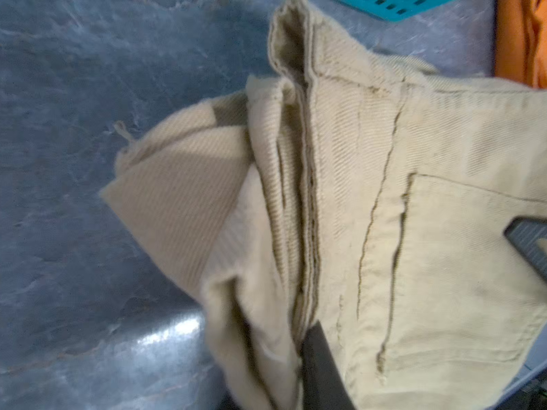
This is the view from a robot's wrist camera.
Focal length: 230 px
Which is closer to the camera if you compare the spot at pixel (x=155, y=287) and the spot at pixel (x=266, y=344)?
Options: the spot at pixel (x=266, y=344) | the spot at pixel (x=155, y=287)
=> the spot at pixel (x=266, y=344)
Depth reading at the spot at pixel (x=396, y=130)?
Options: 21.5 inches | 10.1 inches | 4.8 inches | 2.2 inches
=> 4.8 inches
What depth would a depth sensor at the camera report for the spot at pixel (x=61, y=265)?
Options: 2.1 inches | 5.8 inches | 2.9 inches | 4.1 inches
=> 4.1 inches
